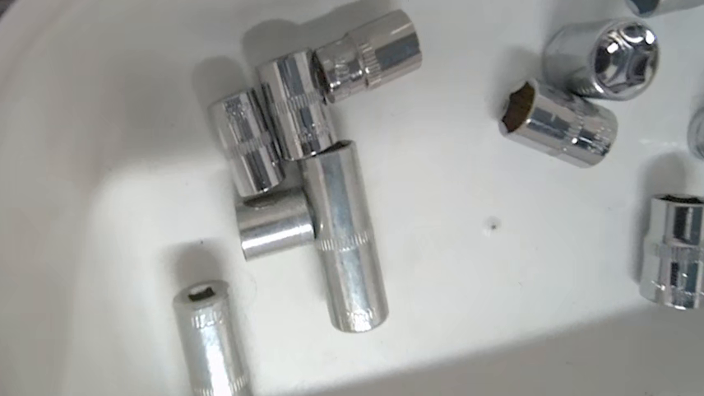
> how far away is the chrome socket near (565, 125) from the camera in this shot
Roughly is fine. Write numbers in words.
One hundred forty-eight millimetres
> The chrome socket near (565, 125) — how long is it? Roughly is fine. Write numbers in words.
Twenty-nine millimetres
